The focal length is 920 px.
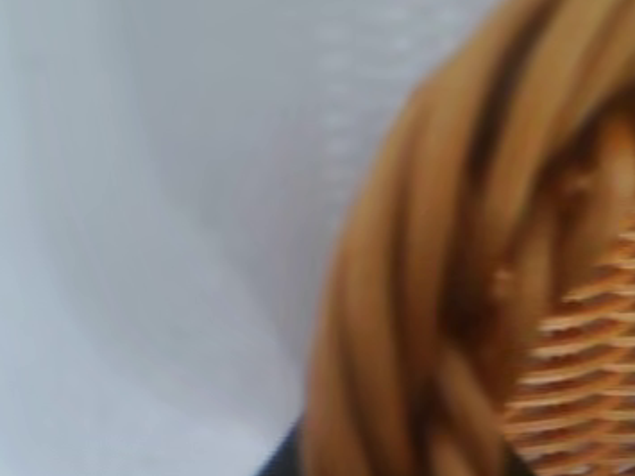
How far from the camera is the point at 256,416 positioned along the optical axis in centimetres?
20.4

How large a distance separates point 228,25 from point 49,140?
3.9 cm

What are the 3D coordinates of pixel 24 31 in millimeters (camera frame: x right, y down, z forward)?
(-52, -36, 171)

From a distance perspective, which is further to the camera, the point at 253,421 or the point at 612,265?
the point at 253,421

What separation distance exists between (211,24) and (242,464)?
0.095 m

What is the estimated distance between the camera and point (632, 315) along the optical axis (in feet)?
0.544

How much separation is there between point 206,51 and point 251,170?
0.025 metres

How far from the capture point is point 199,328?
0.195 metres

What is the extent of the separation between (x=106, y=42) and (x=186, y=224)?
0.038 meters

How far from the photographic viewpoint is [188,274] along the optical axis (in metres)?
0.191

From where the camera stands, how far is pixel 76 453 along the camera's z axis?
7.82 inches

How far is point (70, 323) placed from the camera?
0.189 meters

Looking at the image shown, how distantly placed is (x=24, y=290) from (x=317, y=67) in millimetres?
72

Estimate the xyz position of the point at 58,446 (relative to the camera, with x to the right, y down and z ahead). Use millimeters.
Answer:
(-54, 43, 197)

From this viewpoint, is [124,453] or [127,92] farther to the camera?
[124,453]

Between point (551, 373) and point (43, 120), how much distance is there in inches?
4.11

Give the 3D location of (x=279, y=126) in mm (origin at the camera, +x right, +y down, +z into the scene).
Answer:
(-7, -22, 184)

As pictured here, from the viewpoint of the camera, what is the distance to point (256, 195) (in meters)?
0.188

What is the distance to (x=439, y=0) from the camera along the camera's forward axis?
0.182 m

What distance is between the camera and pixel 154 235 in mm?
187

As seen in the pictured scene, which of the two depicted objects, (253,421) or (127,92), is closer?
(127,92)
